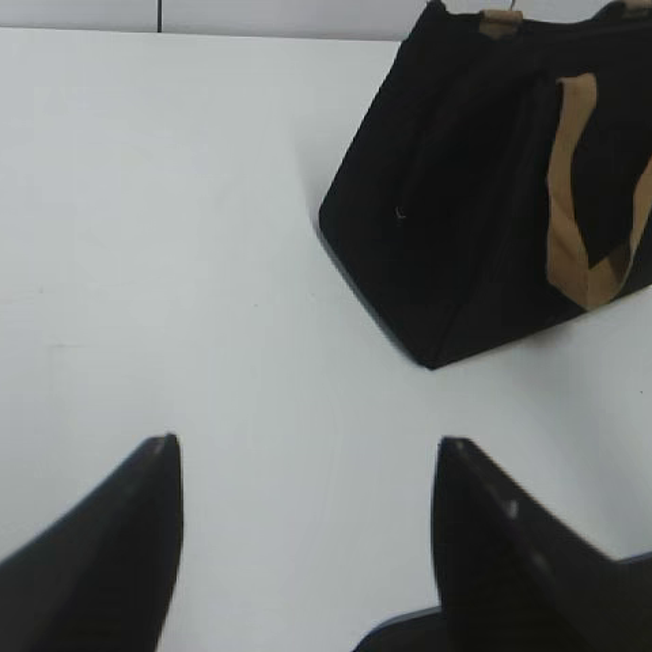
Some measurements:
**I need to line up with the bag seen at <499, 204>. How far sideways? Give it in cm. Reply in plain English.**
Relative to the jaws, the side-to-side position of the bag seen at <499, 204> is 10.1 centimetres right.

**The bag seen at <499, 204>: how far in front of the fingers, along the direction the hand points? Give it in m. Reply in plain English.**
Looking down the gripper's axis, the fingertips are behind the bag seen at <499, 204> by 0.247 metres.

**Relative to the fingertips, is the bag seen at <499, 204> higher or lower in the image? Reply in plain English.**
In the image, the bag seen at <499, 204> appears higher than the fingertips.

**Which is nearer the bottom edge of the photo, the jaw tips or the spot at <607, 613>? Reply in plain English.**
The spot at <607, 613> is closer to the bottom edge than the jaw tips.

